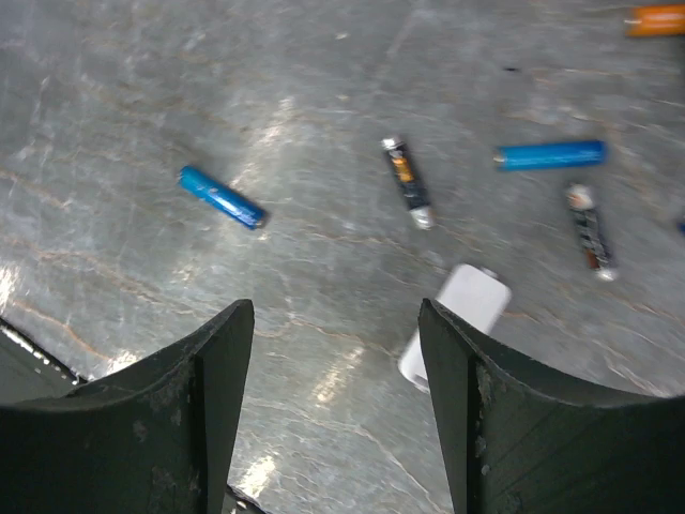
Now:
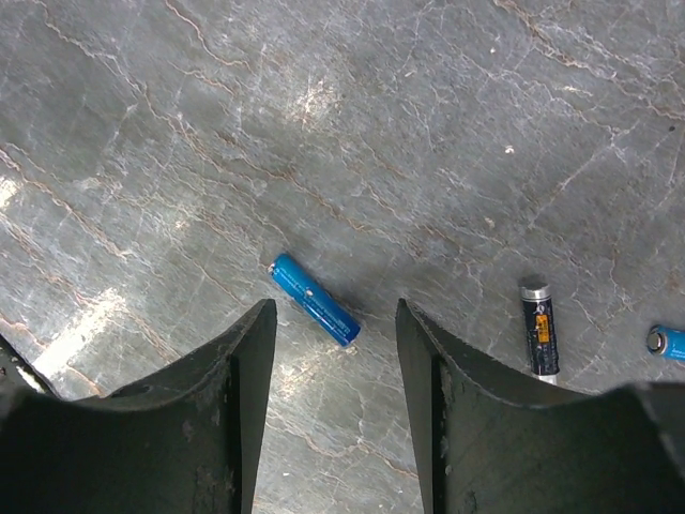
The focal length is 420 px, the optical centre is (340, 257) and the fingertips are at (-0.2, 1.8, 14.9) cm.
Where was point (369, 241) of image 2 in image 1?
[253, 140]
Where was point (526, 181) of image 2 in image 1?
[361, 58]
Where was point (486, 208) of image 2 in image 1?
[336, 88]
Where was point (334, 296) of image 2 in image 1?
[237, 192]
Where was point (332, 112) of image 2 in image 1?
[198, 44]
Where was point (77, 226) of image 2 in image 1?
[24, 191]
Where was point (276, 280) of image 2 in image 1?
[184, 186]
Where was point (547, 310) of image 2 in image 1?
[401, 154]
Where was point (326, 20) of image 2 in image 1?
out of view
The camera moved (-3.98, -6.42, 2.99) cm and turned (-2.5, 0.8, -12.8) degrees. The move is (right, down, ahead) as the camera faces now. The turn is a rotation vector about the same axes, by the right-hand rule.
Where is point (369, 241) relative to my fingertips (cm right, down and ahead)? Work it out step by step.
In image 1: (253, 140)
Lens distortion: small
With the camera's turn undone = (253, 140) rotated by (2.5, -0.8, 12.8) degrees = (276, 102)
Disparity in y = 102 - 241 = -139 px
Pixels from centre = 102 - 257 = -155 px
Depth = (focal length · move down - pixels from centre · move ahead) / disparity = (420 · (-6.42) - (-155) · 2.99) / (-139) = (-2696.4 - (-463.45)) / (-139) = -2232.95 / (-139) = 16.1 cm
Right of the camera = (x - centre x) · depth / focal length = (369 - 340) · 16.1 / 420 = 1.1 cm
Down from the camera = (y - centre y) · depth / focal length = (241 - 257) · 16.1 / 420 = -0.6 cm
From the fingertips = (right, down, depth) - fingertips = (1.1, -0.6, 16.1) - (-0.2, 1.8, 14.9) = (1.3, -2.4, 1.2) cm
Between the fingers? no
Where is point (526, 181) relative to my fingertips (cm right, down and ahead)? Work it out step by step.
In image 1: (361, 58)
Lens distortion: small
With the camera's turn undone = (361, 58) rotated by (2.5, -0.8, 12.8) degrees = (402, 45)
Disparity in y = 45 - 181 = -136 px
Pixels from centre = 45 - 257 = -212 px
Depth = (focal length · move down - pixels from centre · move ahead) / disparity = (420 · (-6.42) - (-212) · 2.99) / (-136) = (-2696.4 - (-633.88)) / (-136) = -2062.52 / (-136) = 15.2 cm
Right of the camera = (x - centre x) · depth / focal length = (526 - 340) · 15.2 / 420 = 6.7 cm
Down from the camera = (y - centre y) · depth / focal length = (181 - 257) · 15.2 / 420 = -2.8 cm
From the fingertips = (right, down, depth) - fingertips = (6.7, -2.8, 15.2) - (-0.2, 1.8, 14.9) = (6.9, -4.6, 0.3) cm
Between the fingers? no
